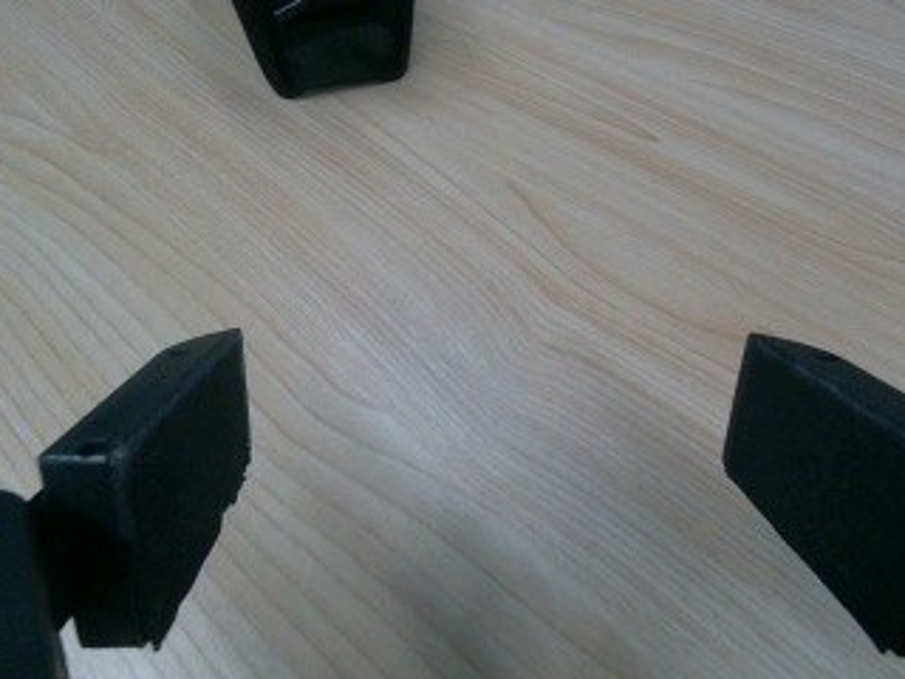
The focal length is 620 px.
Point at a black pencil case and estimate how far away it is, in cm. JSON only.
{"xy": [326, 43], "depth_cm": 23.6}
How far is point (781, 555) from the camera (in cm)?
14.0
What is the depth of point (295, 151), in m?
0.233
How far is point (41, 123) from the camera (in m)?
0.247
